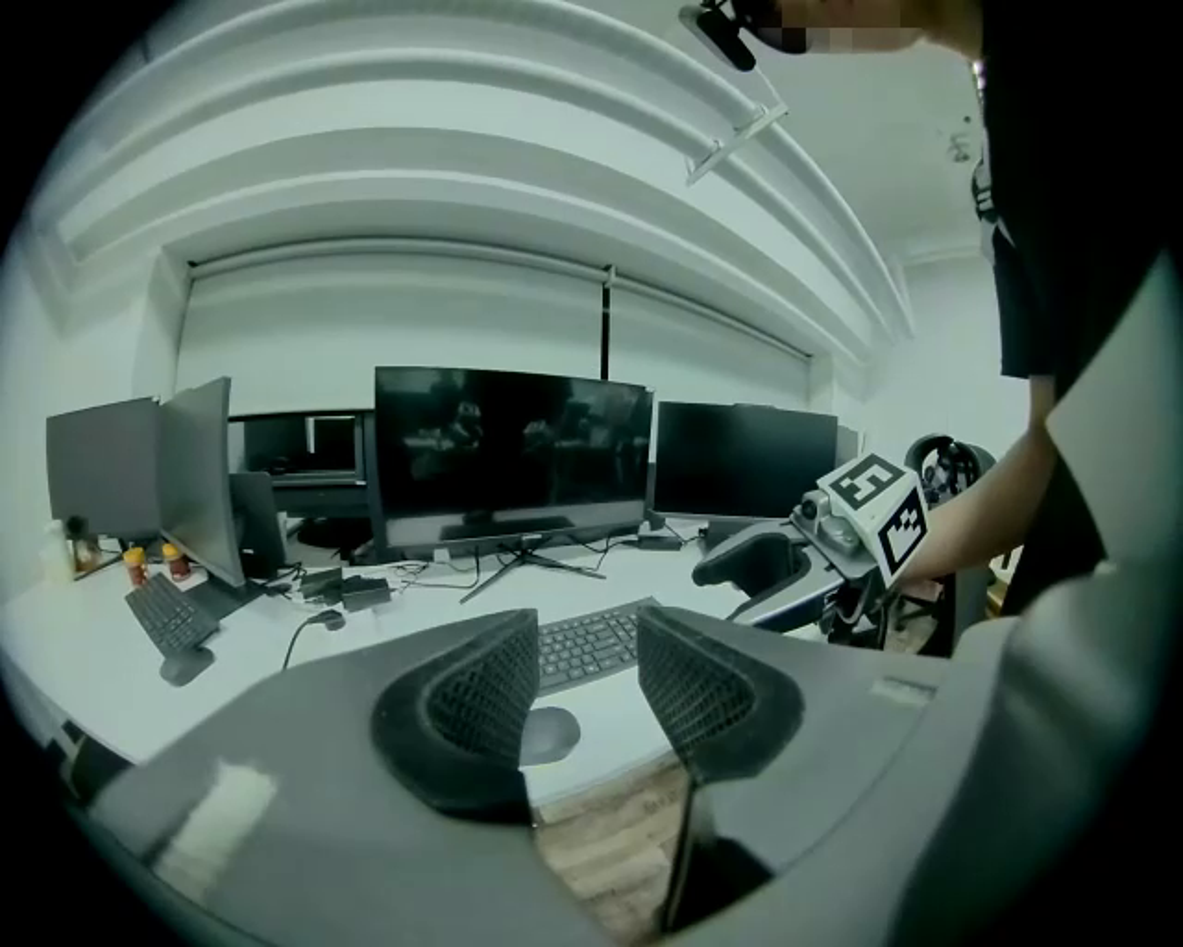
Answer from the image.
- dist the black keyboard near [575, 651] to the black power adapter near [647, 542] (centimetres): 48.1
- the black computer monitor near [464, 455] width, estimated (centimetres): 34.6
